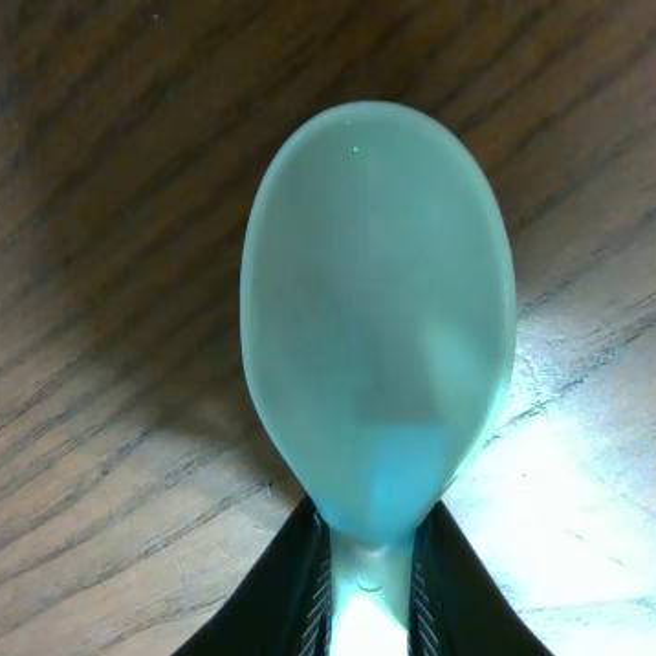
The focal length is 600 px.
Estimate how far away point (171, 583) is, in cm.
10.4
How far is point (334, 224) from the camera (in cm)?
6.9
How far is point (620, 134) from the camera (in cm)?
6.8
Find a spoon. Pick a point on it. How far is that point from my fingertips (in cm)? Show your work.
Where the fingertips would meet: at (363, 545), depth ≈ 9.5 cm
Spoon: at (376, 272), depth ≈ 7.1 cm
Forward = object depth − fingertip depth = 7.1 − 9.5 = -2.4 cm
Right of the fingertips ≈ 0.2 cm
Down from the fingertips ≈ -4.1 cm
Straight-line distance = √(forward² + right² + down²) = √((-2.4)² + 0.2² + (-4.1)²) = 4.8 cm
